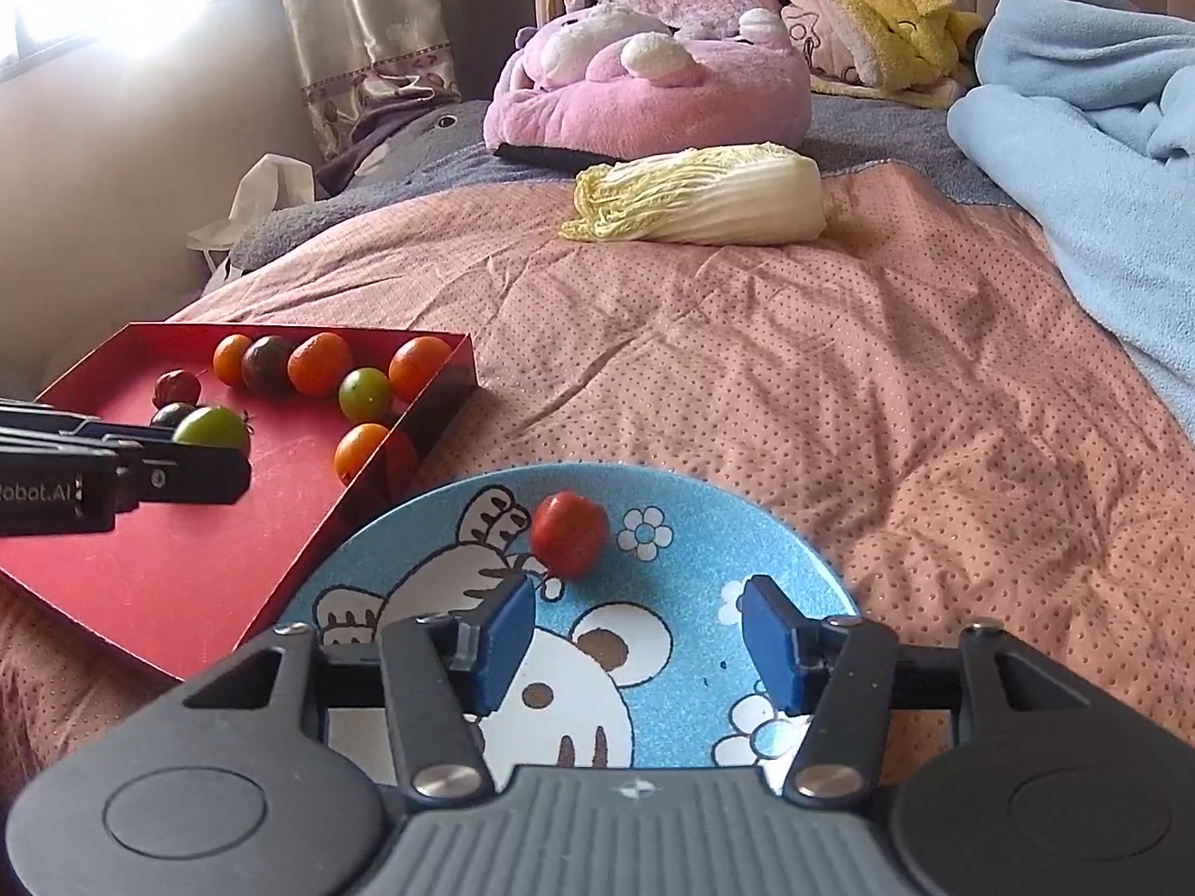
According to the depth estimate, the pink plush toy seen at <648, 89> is 0.535 m from the camera.
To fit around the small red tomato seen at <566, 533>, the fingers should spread 0.029 m.
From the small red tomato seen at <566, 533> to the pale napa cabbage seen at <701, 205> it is 0.311 m.
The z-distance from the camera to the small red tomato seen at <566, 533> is 0.229 m.
